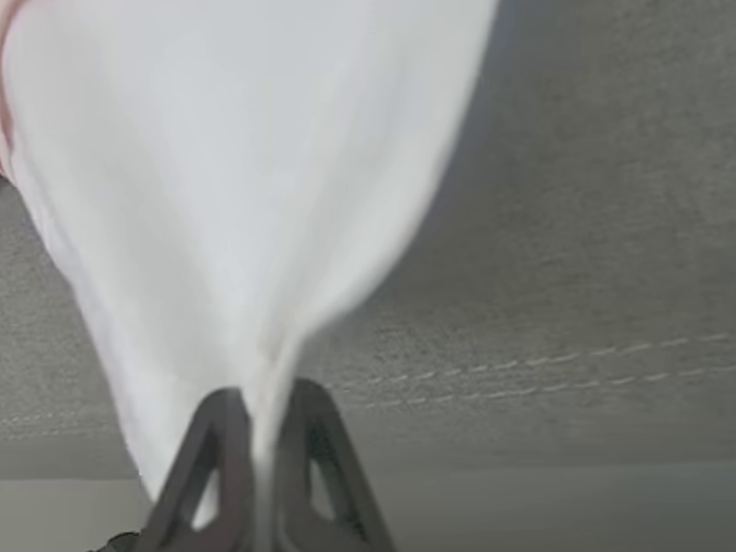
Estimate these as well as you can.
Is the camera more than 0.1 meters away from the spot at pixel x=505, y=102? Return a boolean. True
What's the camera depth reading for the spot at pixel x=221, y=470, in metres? 0.085 meters
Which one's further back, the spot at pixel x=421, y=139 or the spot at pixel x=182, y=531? The spot at pixel x=421, y=139
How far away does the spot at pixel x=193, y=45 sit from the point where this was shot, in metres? 0.143 meters
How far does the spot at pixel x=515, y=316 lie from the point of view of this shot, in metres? 0.150 meters
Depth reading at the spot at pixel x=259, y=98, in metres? 0.138 meters
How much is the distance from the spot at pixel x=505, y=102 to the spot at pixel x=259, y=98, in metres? 0.037 meters
